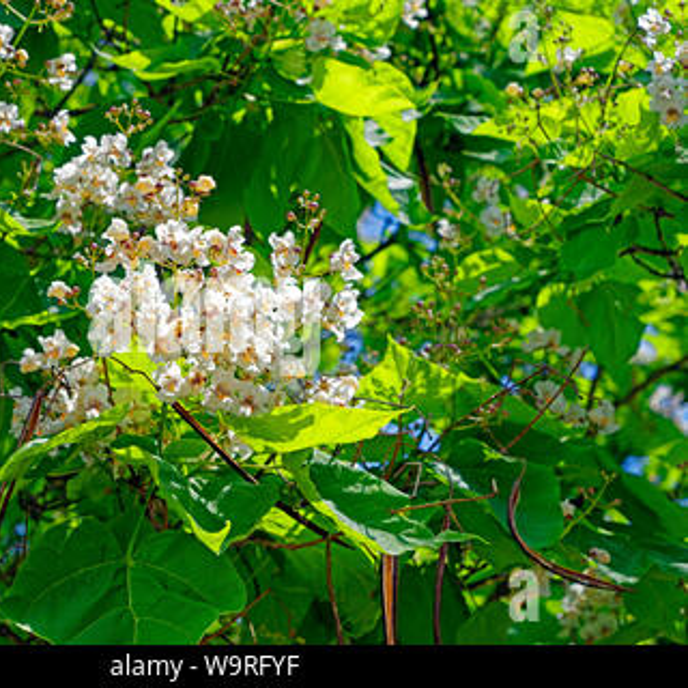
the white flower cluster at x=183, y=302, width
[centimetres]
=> About 21.4 cm.
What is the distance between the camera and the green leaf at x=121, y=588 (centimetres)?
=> About 150.6 cm.
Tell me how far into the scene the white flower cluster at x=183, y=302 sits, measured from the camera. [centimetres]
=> About 149.3 cm.
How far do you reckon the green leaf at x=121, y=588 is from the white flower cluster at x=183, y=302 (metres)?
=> About 0.253 m.
